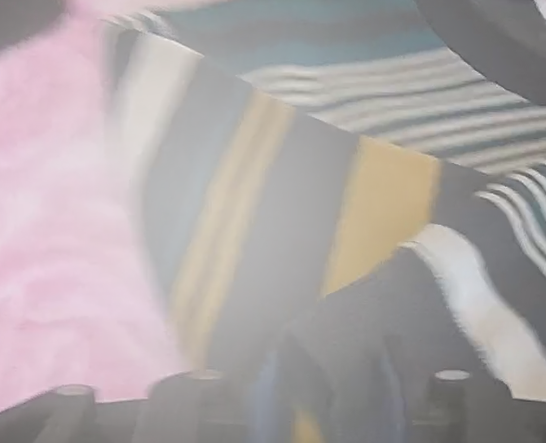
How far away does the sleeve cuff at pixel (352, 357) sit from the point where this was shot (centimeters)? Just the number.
14.7
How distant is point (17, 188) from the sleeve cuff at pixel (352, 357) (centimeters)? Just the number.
14.3
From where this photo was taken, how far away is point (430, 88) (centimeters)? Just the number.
23.1
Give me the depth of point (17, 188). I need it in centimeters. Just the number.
21.5
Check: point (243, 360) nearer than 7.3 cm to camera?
No
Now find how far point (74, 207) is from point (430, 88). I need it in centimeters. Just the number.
14.4
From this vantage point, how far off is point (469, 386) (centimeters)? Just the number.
9.5
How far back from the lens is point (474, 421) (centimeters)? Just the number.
8.2
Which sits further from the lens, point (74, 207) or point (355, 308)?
point (74, 207)
